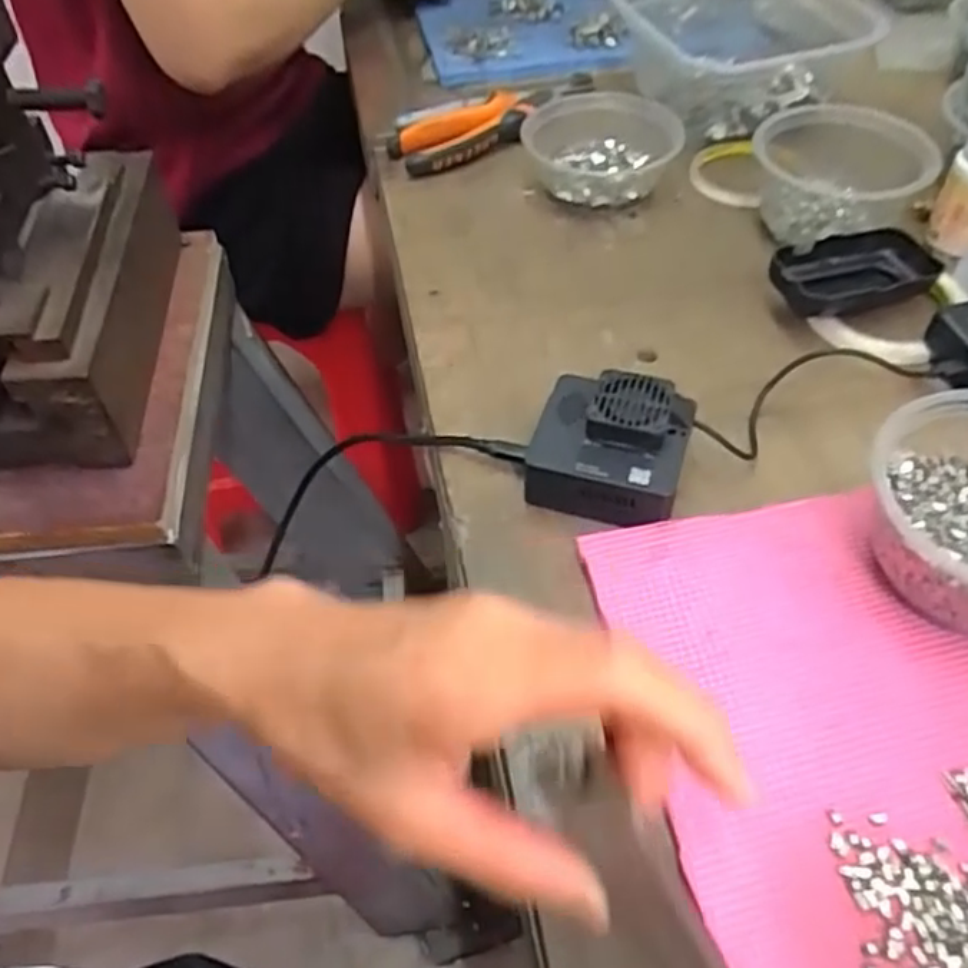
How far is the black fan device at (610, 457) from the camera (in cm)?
45.0
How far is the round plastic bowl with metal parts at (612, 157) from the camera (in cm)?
63.8
